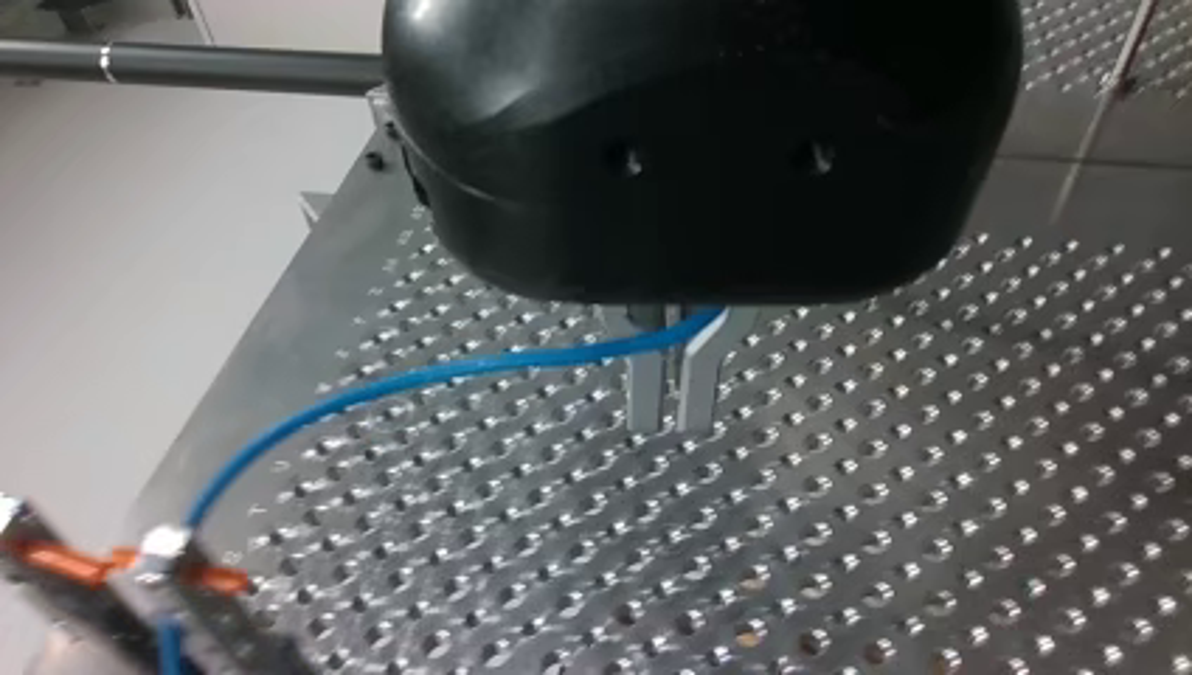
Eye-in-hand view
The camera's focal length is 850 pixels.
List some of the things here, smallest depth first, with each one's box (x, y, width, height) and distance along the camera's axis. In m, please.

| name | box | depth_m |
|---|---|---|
| thin metal rod | [1051, 0, 107, 225] | 0.480 |
| black pole | [0, 39, 382, 57] | 0.624 |

